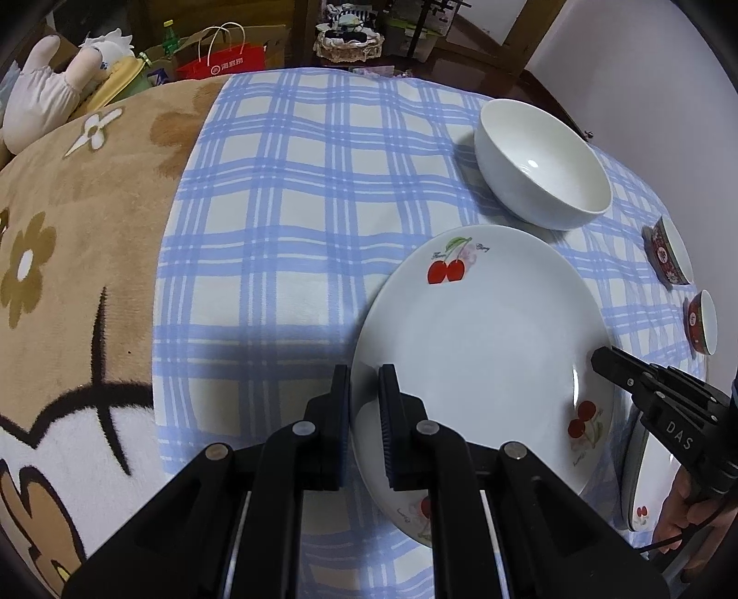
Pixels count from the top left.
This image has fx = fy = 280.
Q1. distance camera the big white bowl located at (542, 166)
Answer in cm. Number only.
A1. 22.3

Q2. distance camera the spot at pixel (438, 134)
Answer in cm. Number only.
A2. 23.0

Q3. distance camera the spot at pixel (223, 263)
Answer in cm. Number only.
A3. 14.9

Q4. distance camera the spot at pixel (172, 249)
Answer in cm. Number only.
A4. 14.6

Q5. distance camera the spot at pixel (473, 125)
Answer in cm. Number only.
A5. 24.2

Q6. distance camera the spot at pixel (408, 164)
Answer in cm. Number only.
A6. 21.0

